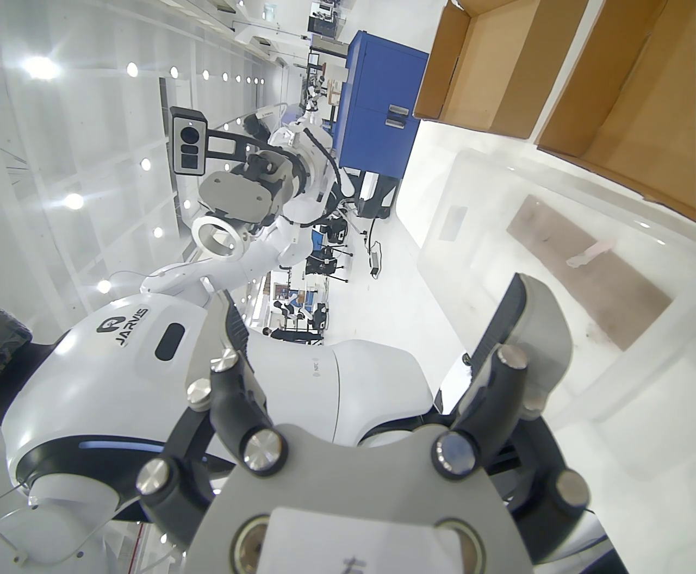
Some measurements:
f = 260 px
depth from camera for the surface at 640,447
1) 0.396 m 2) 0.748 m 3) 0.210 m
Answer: 3)
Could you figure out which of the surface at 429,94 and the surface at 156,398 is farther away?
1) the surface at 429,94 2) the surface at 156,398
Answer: 1)
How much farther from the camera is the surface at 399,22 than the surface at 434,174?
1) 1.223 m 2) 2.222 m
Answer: 2)
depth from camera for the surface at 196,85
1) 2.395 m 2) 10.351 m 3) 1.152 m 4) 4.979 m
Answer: 4)
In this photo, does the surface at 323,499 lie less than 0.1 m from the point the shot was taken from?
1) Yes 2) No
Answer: 1)
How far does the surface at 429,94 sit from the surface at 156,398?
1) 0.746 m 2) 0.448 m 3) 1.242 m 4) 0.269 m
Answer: 1)
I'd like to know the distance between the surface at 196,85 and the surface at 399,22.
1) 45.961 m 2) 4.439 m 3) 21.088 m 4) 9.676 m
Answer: 2)
